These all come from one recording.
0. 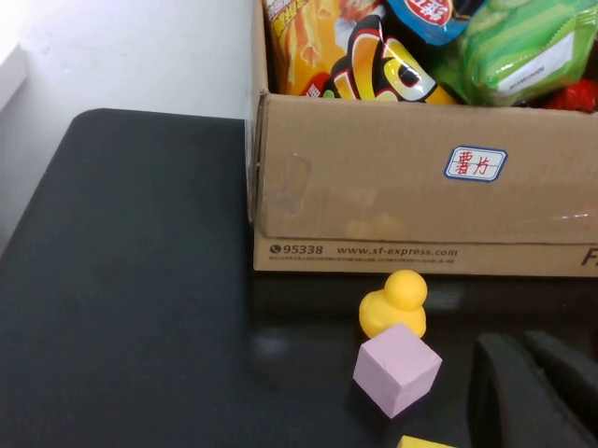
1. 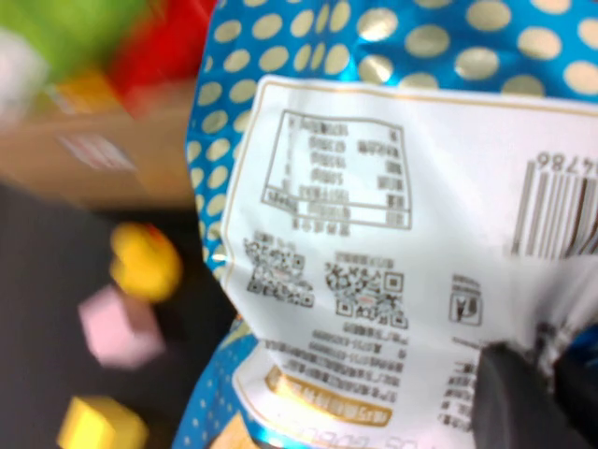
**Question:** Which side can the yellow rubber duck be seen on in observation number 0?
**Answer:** right

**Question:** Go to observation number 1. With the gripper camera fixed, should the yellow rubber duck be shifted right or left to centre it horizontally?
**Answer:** right

